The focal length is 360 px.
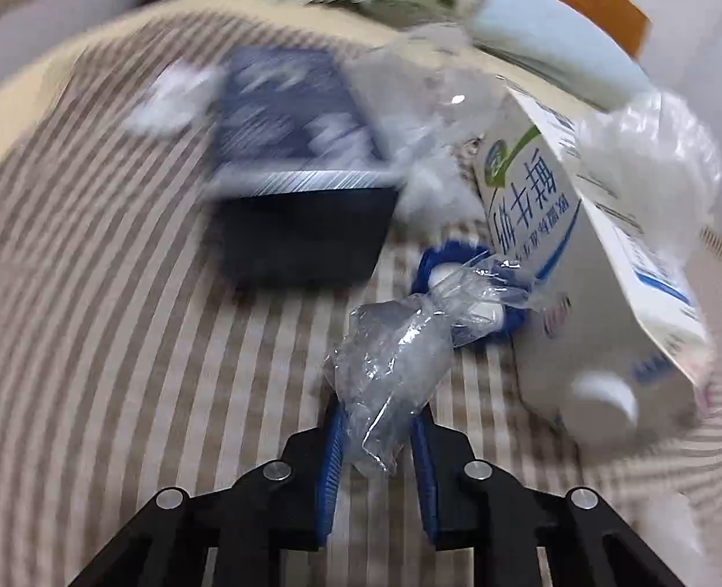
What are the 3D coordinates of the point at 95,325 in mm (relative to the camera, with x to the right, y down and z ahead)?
(-107, 11, 115)

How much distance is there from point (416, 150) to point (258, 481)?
120 mm

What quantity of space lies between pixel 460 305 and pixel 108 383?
133 millimetres

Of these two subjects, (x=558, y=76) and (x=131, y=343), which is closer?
(x=131, y=343)

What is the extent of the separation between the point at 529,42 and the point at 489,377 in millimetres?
1013

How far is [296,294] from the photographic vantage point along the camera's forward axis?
0.146 meters

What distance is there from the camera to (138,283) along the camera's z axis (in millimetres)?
130

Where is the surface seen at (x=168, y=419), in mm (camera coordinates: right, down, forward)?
(-67, 42, 105)

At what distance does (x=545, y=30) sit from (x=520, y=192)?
3.223 feet

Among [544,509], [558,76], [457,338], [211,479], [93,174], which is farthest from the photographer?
[558,76]

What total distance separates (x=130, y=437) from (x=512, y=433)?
0.148m

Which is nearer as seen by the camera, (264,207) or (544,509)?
(544,509)

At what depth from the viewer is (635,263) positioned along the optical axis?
0.104 metres

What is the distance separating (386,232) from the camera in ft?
0.418

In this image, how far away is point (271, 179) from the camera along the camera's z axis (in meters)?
0.099

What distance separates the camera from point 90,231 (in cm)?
13.6

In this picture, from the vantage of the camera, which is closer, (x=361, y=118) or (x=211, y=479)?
(x=211, y=479)

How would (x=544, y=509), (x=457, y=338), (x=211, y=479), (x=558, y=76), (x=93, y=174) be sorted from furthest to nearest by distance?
(x=558, y=76) → (x=93, y=174) → (x=457, y=338) → (x=211, y=479) → (x=544, y=509)

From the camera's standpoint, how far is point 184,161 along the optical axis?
0.175 m

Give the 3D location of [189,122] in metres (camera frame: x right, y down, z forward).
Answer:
(-0.112, -0.112, 0.194)

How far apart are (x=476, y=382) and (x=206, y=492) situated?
0.371ft

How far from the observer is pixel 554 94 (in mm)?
724

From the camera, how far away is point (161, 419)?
104 millimetres
